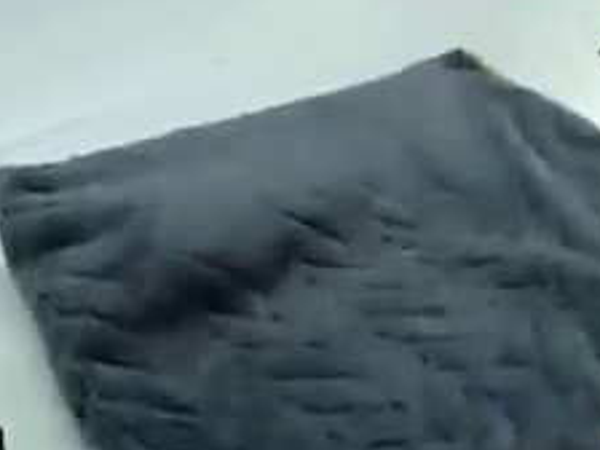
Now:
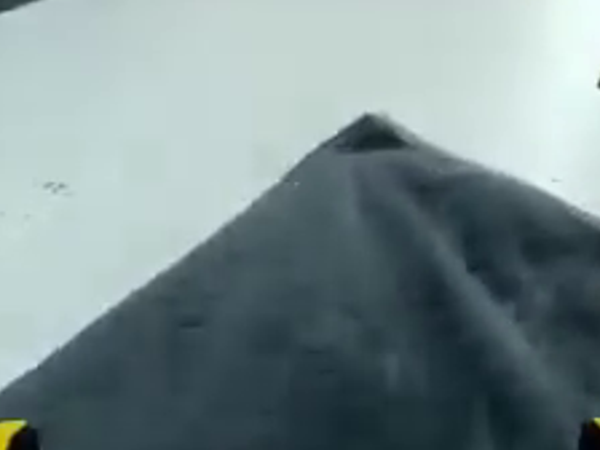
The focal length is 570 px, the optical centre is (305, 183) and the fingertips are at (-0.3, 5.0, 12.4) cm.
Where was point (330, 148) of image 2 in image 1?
[424, 66]
